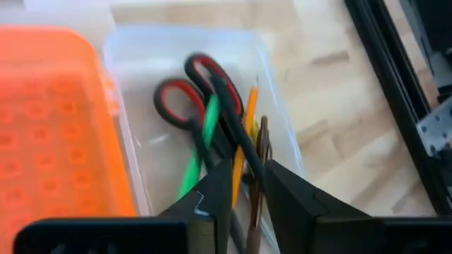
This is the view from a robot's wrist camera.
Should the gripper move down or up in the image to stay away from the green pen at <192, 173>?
up
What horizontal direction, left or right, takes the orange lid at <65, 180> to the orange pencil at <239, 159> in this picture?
right
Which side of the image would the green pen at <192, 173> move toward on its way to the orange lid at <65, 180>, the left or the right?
left
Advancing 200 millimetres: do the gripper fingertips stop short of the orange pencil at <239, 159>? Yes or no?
no
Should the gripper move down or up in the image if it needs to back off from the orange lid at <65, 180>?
up
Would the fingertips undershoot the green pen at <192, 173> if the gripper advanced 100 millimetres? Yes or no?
no
